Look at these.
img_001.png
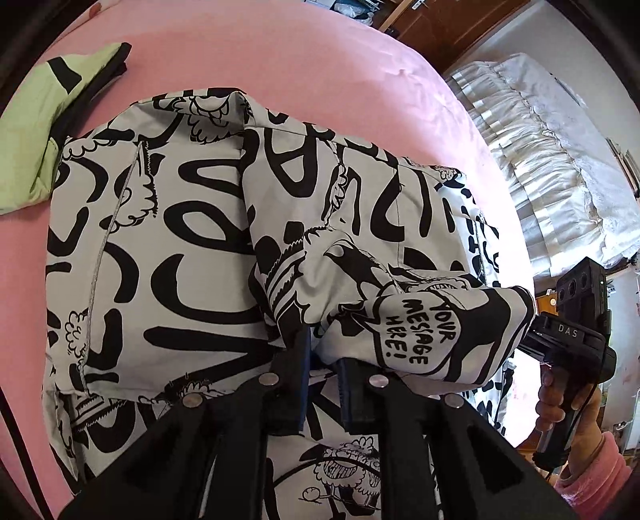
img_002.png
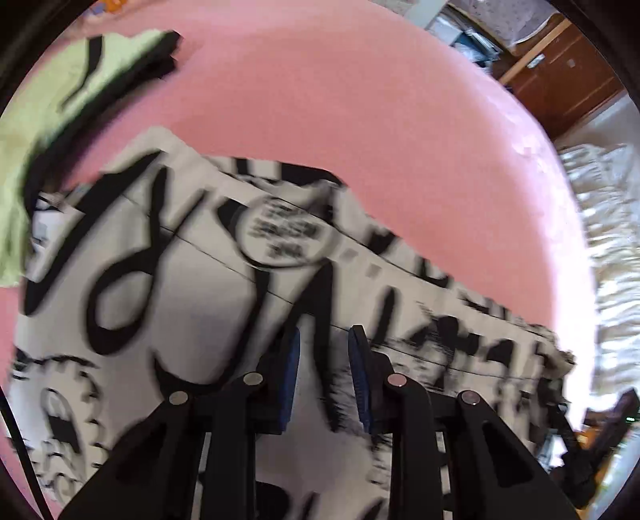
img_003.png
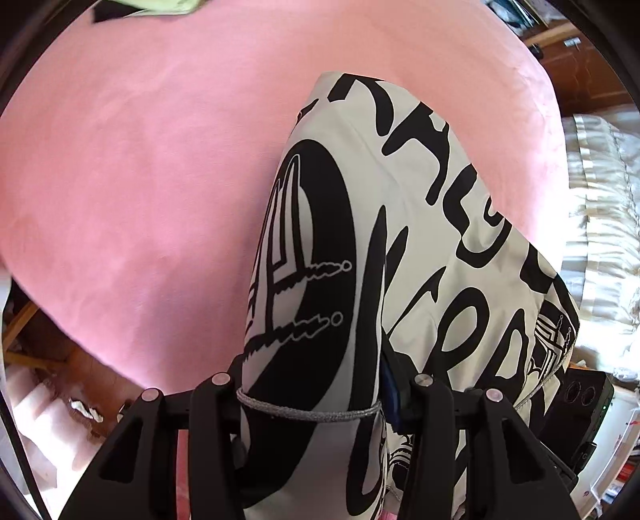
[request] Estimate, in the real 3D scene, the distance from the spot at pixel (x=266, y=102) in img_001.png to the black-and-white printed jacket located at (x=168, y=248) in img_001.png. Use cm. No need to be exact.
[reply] 24 centimetres
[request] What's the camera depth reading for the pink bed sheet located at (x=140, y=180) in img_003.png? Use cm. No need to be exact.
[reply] 16 centimetres
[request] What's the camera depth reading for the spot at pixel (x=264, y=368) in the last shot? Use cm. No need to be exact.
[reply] 7 centimetres
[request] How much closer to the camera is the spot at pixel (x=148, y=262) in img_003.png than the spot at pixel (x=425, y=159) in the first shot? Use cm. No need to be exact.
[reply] 22 centimetres
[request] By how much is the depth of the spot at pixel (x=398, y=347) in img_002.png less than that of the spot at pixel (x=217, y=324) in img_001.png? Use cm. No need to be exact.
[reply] 3 centimetres
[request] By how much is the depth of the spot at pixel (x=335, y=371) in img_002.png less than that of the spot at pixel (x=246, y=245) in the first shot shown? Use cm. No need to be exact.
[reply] 7 centimetres
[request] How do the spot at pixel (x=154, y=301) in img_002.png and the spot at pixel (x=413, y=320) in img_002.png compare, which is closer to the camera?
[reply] the spot at pixel (x=154, y=301) in img_002.png
